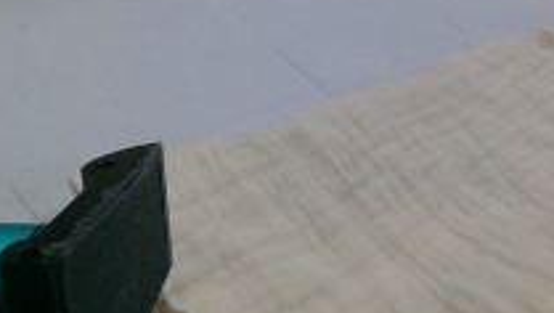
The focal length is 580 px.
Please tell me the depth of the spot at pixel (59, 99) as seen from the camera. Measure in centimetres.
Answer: 24.6 centimetres
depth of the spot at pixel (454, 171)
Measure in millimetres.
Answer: 251 millimetres
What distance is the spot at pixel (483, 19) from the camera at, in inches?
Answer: 15.0 inches
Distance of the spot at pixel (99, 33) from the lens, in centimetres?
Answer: 28.9 centimetres
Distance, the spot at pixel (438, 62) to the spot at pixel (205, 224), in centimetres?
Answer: 18.5 centimetres
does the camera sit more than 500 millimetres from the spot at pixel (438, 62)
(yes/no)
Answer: No
